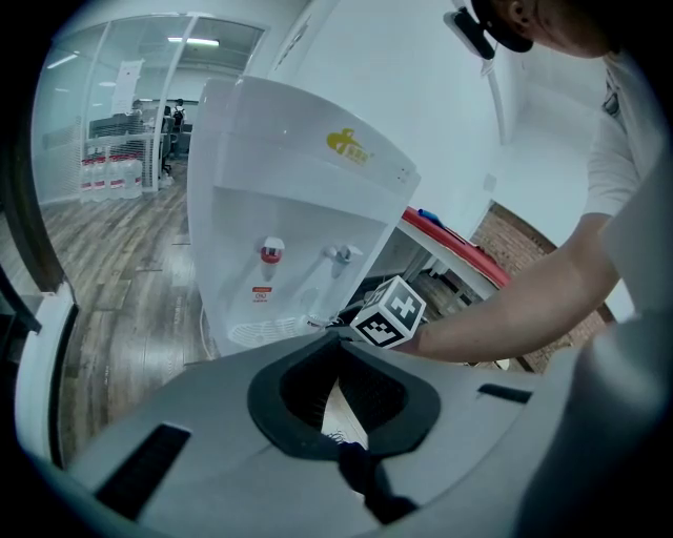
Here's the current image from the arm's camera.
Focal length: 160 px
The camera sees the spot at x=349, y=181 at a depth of 6.8 inches.
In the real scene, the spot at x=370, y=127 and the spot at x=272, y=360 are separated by 8.6 inches, point to point.
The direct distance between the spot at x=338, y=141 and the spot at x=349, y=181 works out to 1.9 inches.
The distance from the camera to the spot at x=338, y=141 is 5.4 inches.
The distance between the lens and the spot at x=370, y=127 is 5.4 inches.
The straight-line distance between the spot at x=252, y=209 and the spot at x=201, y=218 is 2.2 inches.
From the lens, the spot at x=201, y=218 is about 5.1 inches away.
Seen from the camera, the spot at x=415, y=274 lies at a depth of 68.5 inches.
